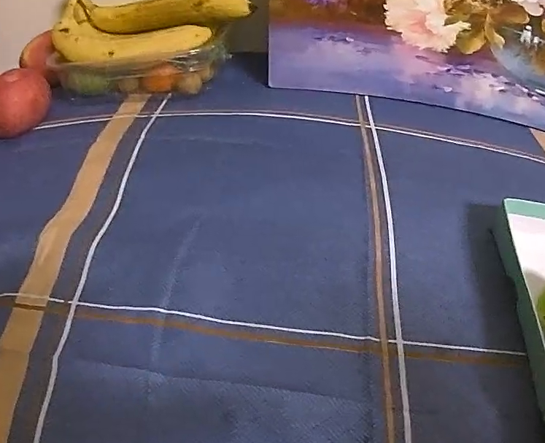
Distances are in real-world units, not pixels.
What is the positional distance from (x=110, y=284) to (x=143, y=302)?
28mm

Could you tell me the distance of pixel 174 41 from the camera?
418mm

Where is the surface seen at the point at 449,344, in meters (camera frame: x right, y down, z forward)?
(0.107, 0.068, 0.246)

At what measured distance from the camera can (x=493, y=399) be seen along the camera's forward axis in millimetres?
220

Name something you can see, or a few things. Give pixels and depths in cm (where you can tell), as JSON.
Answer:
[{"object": "tray", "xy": [520, 263]}, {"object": "blue plaid worktop", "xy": [217, 284], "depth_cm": 27.1}]

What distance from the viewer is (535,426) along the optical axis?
0.21 m

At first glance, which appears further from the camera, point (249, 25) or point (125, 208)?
point (249, 25)

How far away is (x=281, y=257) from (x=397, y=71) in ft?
0.88

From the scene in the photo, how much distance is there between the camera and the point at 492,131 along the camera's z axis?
1.401ft

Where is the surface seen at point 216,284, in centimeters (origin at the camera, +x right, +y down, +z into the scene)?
(-3.4, 3.8, 27.1)

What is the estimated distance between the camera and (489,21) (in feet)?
1.30

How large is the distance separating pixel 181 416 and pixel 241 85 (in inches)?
13.95

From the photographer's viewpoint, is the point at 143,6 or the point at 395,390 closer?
the point at 395,390

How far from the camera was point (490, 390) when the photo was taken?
224 millimetres

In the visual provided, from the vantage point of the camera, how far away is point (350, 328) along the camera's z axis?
251 millimetres

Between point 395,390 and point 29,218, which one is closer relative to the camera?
point 395,390

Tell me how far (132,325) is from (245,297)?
2.74 inches

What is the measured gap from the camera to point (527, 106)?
0.44 metres
